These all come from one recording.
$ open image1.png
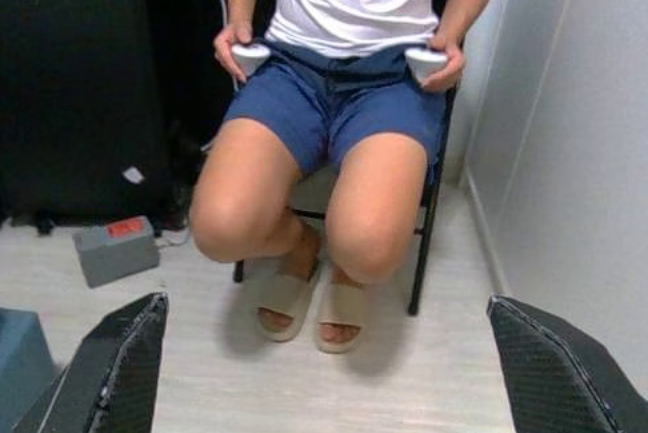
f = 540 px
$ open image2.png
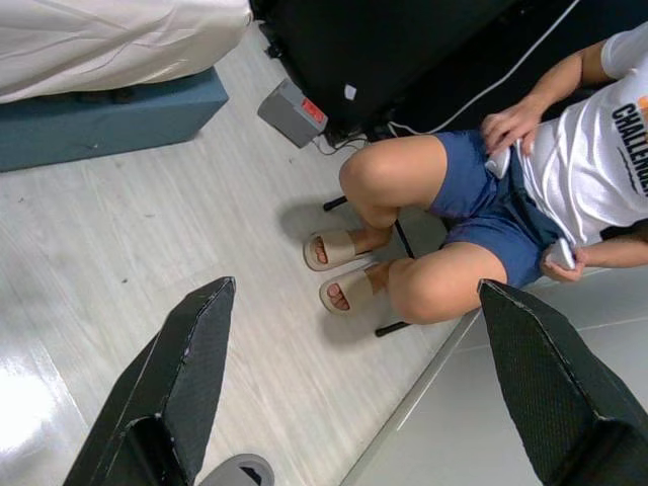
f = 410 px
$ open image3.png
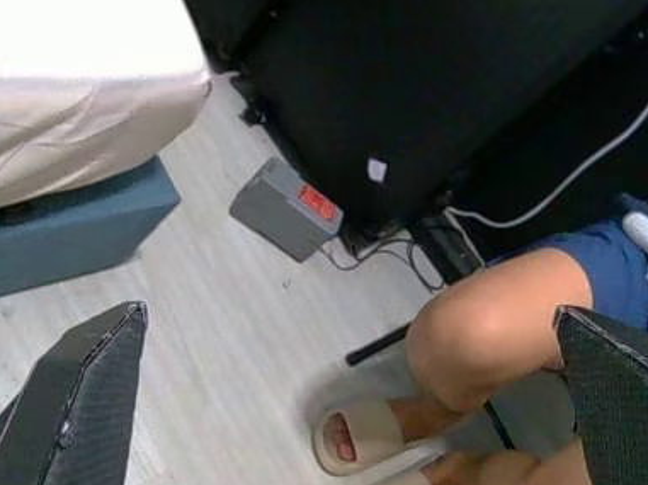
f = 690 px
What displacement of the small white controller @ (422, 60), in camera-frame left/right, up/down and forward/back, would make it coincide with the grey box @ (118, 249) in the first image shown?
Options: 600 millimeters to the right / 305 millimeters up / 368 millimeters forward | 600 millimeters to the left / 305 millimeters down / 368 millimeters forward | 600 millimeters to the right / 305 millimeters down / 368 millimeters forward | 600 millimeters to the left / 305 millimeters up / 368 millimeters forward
600 millimeters to the left / 305 millimeters down / 368 millimeters forward
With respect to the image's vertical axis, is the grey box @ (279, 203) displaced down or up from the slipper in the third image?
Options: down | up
up
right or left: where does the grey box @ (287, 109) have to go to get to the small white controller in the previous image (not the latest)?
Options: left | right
right
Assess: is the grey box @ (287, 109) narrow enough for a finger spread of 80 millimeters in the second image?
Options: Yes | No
No
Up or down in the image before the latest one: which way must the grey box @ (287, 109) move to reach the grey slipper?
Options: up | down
down
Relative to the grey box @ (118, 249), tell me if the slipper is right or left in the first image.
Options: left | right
right
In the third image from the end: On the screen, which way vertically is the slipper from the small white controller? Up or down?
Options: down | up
down
